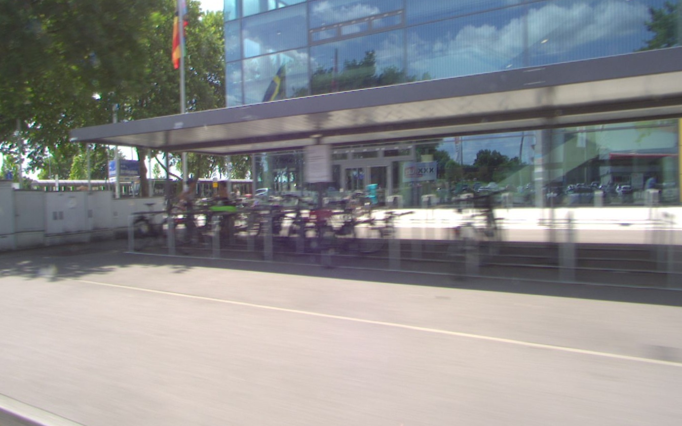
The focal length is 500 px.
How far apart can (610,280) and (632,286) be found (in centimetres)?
45

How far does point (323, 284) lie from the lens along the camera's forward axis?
23.3 ft

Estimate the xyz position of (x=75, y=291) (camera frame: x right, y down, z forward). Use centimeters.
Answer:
(-375, 106, 674)

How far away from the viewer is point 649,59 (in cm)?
567

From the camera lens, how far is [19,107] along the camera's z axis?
1334 cm

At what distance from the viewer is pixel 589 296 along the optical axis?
628 centimetres

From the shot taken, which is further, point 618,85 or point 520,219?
point 520,219

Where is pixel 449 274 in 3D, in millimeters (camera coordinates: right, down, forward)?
(1589, 876, 7558)

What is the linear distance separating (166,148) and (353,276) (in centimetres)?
658

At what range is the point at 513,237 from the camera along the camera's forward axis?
39.8 feet

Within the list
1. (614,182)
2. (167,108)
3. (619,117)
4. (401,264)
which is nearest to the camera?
(401,264)

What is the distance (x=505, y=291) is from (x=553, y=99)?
3.13 meters

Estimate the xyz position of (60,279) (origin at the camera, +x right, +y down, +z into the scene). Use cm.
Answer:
(-439, 100, 747)

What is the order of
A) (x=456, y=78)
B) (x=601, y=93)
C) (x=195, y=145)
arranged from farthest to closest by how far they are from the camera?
(x=195, y=145) > (x=601, y=93) > (x=456, y=78)

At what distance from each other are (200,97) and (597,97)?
44.8m

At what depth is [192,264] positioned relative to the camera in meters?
8.92

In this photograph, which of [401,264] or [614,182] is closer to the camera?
[401,264]

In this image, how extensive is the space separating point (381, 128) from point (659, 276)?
15.8ft

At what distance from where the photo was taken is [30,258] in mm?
9802

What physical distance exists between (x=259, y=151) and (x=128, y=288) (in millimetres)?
7425

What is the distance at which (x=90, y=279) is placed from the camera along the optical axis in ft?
24.8

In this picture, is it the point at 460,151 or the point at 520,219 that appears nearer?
the point at 520,219

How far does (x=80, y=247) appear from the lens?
11584mm
